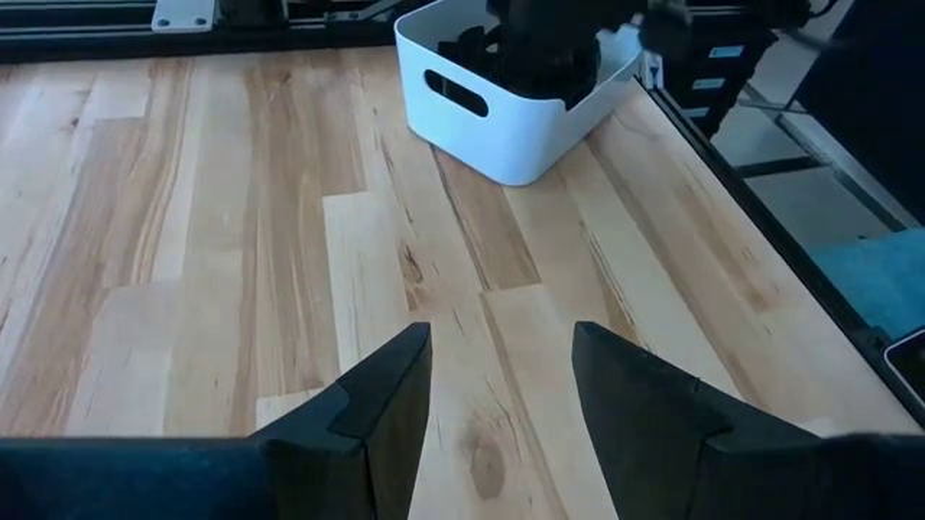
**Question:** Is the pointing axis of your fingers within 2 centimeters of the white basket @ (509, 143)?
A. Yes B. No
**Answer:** B

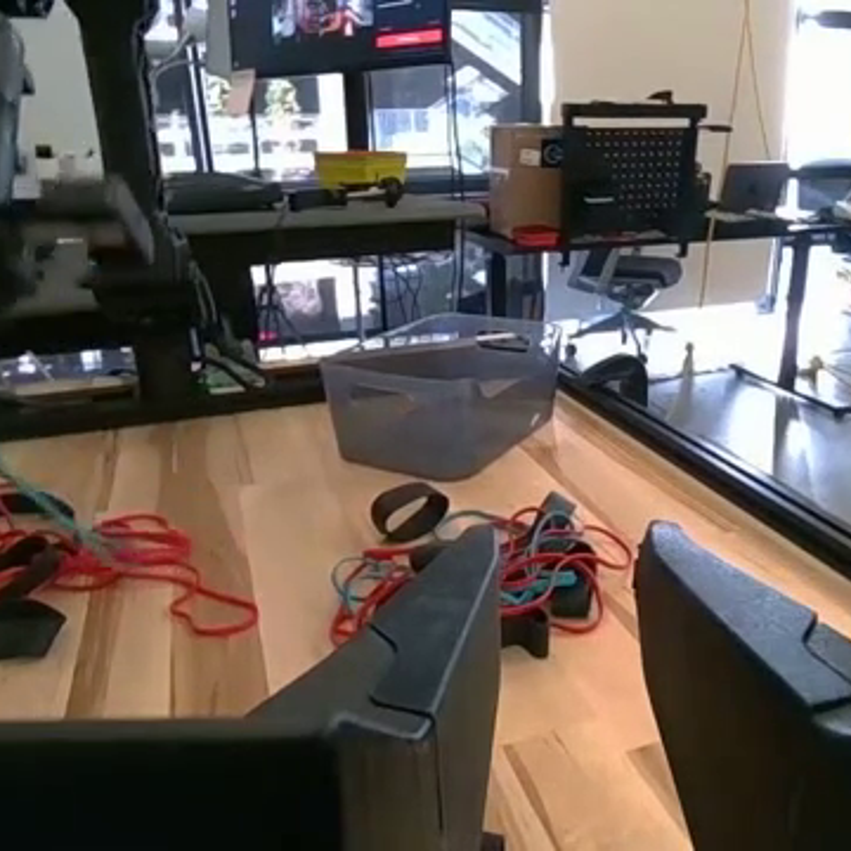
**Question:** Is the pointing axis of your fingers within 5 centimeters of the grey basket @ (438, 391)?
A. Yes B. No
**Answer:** B

